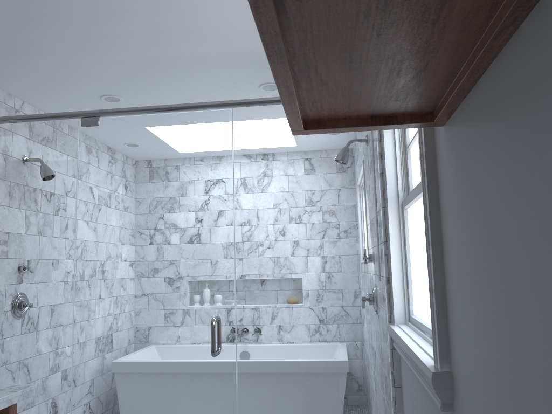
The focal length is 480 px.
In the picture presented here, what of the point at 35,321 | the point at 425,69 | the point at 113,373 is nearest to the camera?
the point at 425,69

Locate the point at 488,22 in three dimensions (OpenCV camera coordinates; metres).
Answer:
(0.30, -0.26, 0.68)

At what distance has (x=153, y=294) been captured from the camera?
6362 millimetres

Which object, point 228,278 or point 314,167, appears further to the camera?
point 314,167

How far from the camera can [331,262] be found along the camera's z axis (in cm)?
671

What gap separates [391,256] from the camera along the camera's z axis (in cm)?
210

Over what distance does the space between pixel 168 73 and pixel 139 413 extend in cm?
377

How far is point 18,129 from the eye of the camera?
6.32 meters

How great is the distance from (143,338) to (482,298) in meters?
5.81

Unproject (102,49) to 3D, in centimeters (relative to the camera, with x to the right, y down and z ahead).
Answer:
(-91, -82, 250)

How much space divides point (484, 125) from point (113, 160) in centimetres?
690

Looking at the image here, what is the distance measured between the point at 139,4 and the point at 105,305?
4.54 meters

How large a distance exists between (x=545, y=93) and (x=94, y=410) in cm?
566

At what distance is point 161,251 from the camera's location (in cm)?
668

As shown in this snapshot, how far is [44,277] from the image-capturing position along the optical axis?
5399 mm

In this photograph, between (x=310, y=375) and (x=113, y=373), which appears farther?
(x=113, y=373)

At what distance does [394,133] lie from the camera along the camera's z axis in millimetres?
2163

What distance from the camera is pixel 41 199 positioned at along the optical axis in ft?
19.5

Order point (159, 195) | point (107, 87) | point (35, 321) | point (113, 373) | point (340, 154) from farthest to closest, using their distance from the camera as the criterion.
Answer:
point (159, 195) → point (340, 154) → point (113, 373) → point (35, 321) → point (107, 87)

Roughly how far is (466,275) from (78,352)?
204 inches

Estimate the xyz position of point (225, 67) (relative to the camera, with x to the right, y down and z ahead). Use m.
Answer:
(-0.29, -0.80, 2.76)

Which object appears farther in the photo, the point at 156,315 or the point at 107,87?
the point at 156,315

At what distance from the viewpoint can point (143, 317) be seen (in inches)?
245
